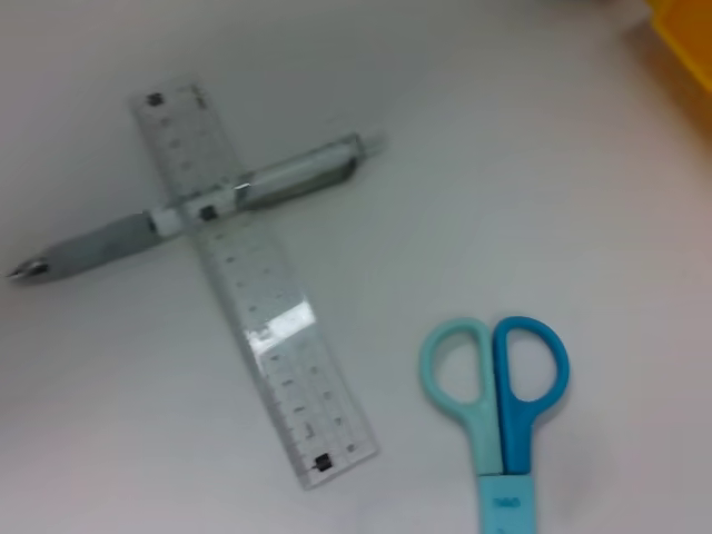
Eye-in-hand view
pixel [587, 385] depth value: 24cm.
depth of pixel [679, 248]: 26cm.
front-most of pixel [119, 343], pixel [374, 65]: Pixel [119, 343].
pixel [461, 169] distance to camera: 27cm.
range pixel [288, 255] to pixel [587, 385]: 12cm.
